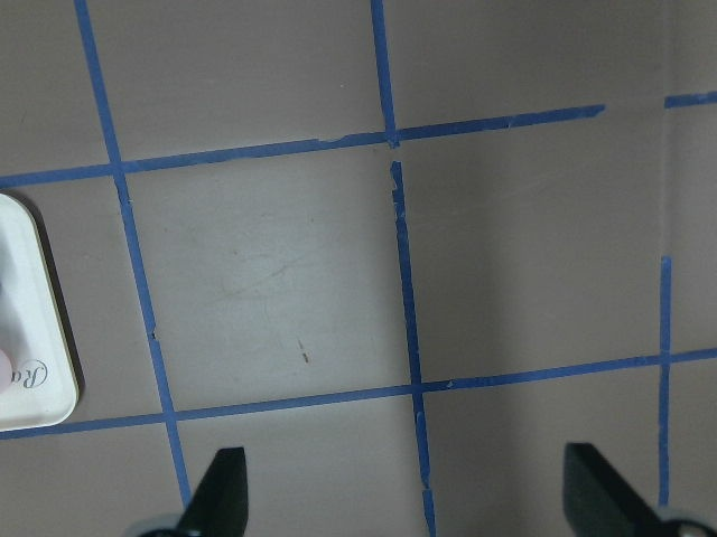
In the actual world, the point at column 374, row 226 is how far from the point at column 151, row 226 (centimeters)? 19.8 cm.
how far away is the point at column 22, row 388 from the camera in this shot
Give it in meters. 0.488 m.
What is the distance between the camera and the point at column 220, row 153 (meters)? 0.448 m.
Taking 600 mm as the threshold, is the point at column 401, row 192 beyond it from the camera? Nope.
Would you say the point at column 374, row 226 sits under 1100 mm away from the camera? Yep.
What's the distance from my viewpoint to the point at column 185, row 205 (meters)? 0.458 m.
